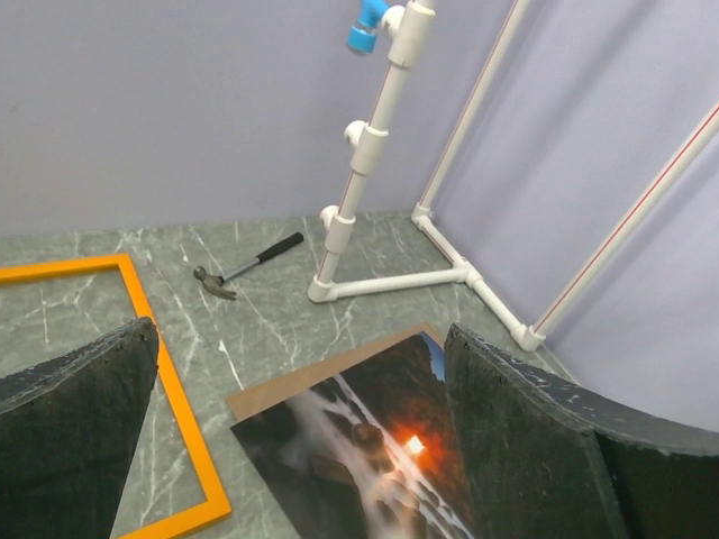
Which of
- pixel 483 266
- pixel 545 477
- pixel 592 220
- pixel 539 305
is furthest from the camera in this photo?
pixel 483 266

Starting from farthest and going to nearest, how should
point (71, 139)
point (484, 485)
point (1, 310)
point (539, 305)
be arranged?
point (539, 305)
point (71, 139)
point (1, 310)
point (484, 485)

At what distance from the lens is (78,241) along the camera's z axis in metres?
0.748

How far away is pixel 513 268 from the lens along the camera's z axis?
1.066m

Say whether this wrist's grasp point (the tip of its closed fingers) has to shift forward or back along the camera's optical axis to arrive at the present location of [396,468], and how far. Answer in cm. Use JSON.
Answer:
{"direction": "forward", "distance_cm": 50.1}

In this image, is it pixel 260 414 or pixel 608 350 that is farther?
pixel 608 350

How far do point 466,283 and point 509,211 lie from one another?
18.6 centimetres

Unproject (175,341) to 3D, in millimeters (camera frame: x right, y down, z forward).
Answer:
(-265, 104, 677)

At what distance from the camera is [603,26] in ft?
2.817

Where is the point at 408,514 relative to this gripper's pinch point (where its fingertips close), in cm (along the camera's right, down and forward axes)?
(7.8, 28.9, 46.0)

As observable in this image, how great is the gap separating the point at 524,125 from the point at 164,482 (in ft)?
2.955

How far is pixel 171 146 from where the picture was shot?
29.69 inches

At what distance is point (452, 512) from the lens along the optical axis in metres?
0.632

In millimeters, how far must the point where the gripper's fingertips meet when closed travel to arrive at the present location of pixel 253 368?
575

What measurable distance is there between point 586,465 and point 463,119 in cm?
97.4

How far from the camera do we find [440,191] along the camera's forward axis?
3.970 ft

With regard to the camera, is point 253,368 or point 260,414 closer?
point 260,414

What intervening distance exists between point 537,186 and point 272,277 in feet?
1.838

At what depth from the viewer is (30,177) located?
0.669 metres

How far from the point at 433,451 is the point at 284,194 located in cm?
54.2

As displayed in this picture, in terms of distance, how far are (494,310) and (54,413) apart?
3.079ft

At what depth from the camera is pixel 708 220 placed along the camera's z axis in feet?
2.543

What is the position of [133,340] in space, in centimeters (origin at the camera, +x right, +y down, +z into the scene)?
(-6.0, 1.9, 12.4)

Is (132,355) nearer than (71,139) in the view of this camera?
Yes

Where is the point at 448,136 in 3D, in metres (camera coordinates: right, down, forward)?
(0.192, -0.290, 1.077)

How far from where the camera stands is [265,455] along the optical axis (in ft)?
1.966

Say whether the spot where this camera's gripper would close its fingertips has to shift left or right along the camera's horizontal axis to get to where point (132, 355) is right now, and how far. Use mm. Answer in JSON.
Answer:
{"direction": "left", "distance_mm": 42}
